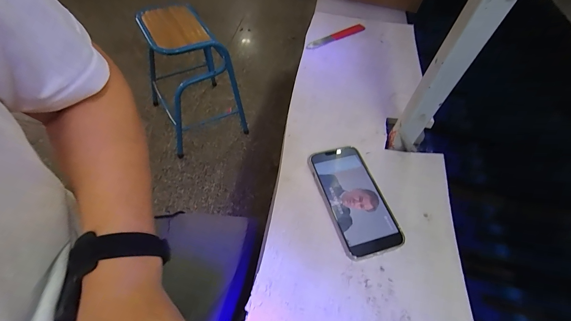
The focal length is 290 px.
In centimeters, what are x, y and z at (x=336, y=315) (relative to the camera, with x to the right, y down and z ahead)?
(5.7, 17.2, 31.7)

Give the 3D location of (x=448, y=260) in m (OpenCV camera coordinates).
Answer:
(0.210, 0.129, 0.370)

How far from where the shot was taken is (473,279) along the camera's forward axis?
1.361 ft

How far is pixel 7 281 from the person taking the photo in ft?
0.673

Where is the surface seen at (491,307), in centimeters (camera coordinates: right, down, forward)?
(29.0, 20.7, 40.2)

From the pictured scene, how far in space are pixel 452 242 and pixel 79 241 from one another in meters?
0.424

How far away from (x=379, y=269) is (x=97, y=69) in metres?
0.370

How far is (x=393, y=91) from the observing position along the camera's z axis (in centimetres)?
54.4

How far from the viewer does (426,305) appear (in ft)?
1.104

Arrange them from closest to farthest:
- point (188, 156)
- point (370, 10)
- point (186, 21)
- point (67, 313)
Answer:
point (67, 313) → point (370, 10) → point (186, 21) → point (188, 156)

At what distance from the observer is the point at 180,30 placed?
104.0 centimetres

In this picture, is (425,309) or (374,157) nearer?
(425,309)

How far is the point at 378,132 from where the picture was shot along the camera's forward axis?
47.5 cm

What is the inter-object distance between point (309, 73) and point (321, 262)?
1.203ft

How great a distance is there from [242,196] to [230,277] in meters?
0.723

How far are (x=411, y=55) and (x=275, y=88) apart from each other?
3.360 feet

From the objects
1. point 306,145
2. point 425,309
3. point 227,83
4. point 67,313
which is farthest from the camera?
point 227,83

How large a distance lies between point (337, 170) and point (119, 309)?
302mm

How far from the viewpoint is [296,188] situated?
1.320 ft

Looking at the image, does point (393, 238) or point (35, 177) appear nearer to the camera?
point (35, 177)

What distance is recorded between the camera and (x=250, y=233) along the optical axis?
54.7 cm

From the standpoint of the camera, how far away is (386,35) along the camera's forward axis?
65.4 centimetres

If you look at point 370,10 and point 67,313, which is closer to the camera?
point 67,313
